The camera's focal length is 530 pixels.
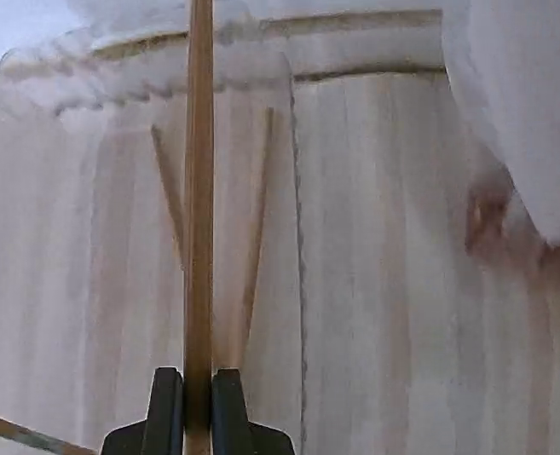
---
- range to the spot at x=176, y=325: 30.9 cm
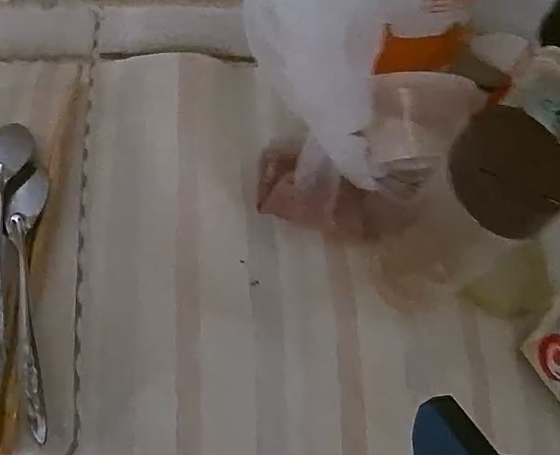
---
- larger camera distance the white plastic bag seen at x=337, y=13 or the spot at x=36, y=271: the spot at x=36, y=271
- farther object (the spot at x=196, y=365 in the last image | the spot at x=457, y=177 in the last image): the spot at x=196, y=365 in the last image
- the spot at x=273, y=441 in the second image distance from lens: 24.5 cm
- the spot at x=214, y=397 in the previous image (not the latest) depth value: 11.2 cm
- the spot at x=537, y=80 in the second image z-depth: 21.4 cm
